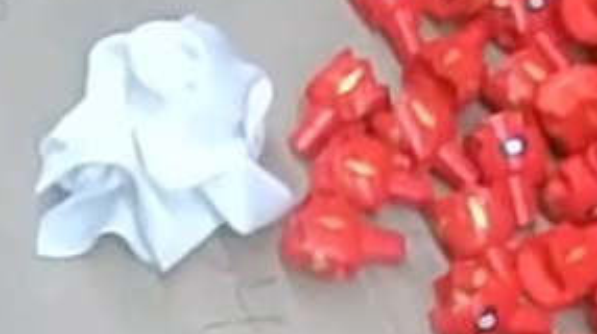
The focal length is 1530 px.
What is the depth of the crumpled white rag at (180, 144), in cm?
32.5
